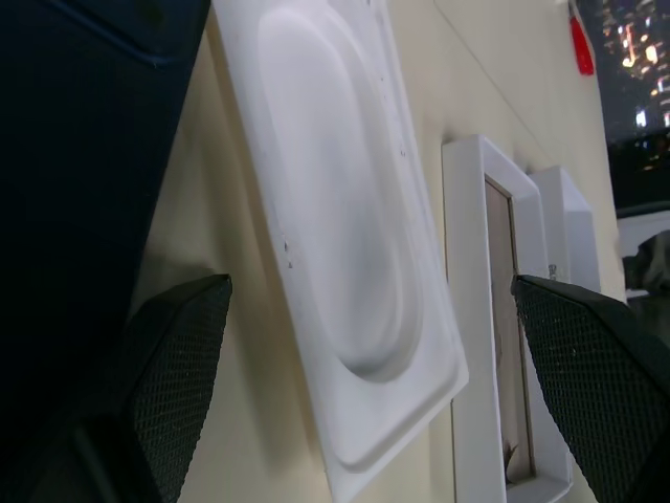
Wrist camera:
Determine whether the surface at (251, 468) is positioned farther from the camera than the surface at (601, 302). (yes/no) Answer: yes
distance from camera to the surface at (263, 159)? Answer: 10.9 cm
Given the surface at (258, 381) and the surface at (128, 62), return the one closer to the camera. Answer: the surface at (128, 62)
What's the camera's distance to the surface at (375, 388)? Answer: 13.0 cm
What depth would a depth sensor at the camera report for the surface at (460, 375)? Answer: 17.3 cm
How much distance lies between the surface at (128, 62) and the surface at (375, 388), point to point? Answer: 10.8 cm
